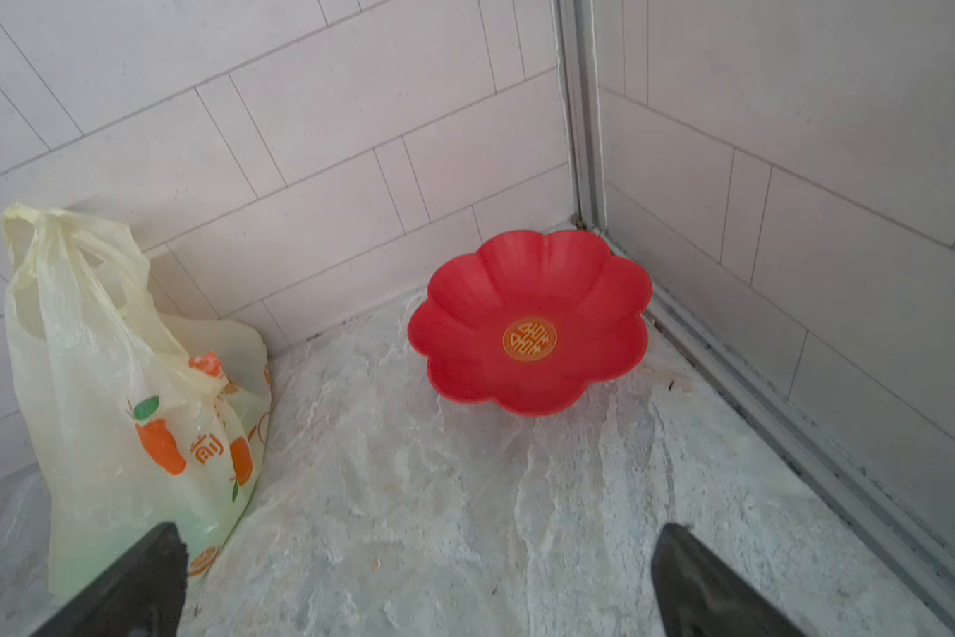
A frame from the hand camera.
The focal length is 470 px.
the bag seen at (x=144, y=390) distance from fingertips - 16.6 inches
